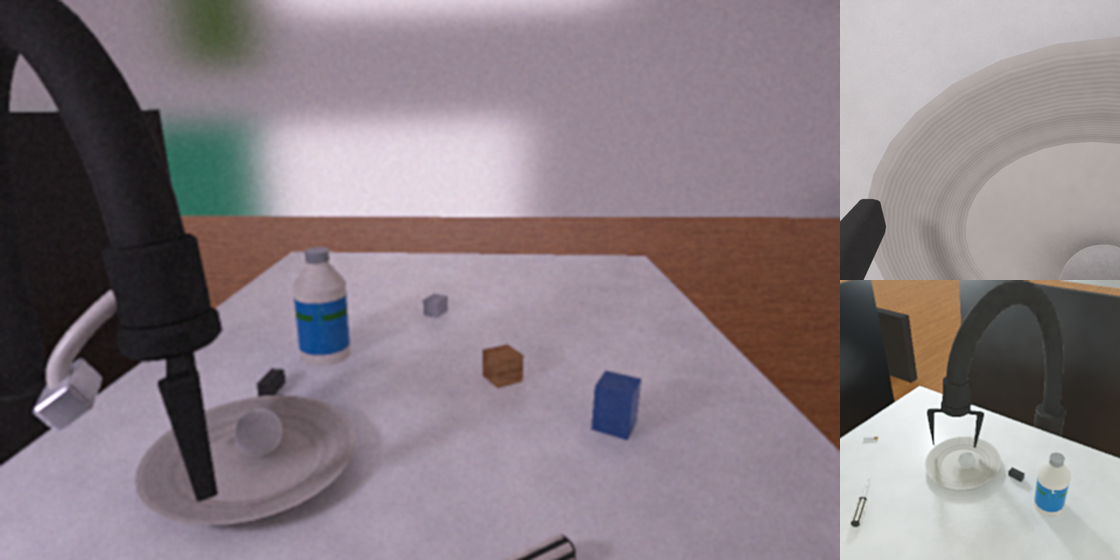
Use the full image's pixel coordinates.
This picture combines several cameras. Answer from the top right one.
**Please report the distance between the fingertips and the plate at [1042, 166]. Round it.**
3 cm

